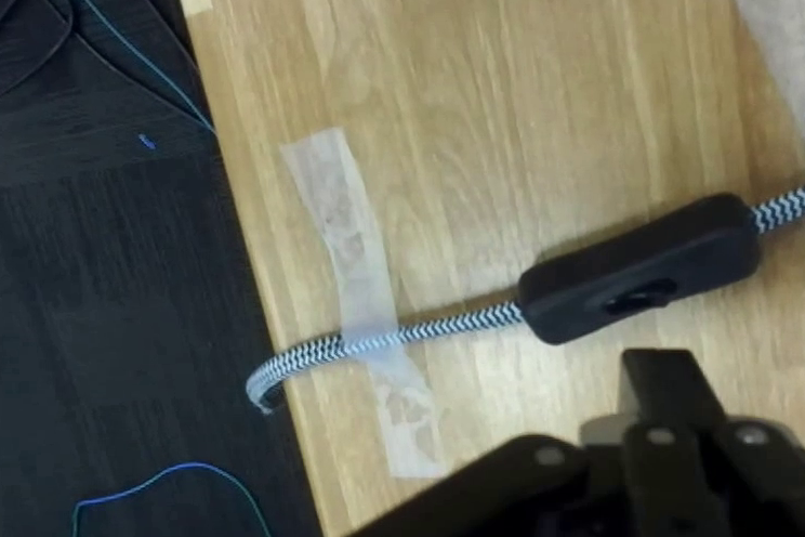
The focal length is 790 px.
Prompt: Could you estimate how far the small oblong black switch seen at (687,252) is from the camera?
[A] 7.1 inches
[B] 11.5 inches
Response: [A]

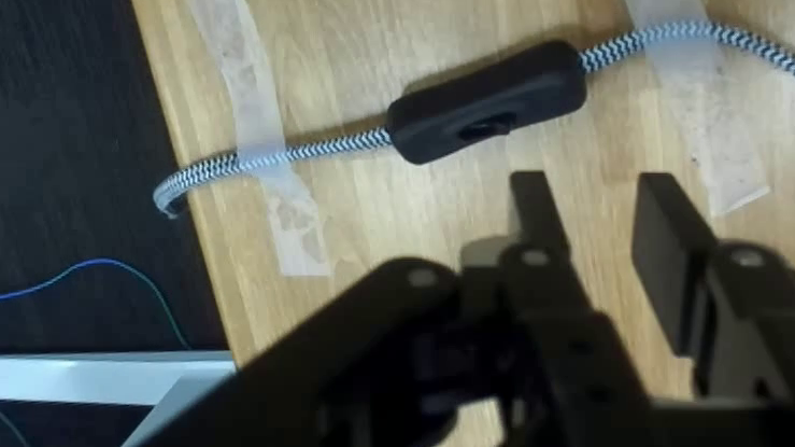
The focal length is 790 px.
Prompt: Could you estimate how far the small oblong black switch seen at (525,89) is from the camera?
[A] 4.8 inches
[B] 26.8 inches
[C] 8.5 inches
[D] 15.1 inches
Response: [C]

